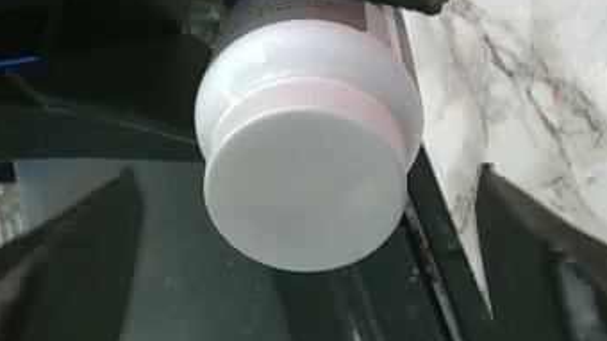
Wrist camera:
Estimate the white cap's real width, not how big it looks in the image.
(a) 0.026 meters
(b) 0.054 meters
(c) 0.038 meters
(c) 0.038 meters
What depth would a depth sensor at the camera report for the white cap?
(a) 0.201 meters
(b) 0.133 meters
(b) 0.133 meters
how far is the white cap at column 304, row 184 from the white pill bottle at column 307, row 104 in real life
0.017 meters
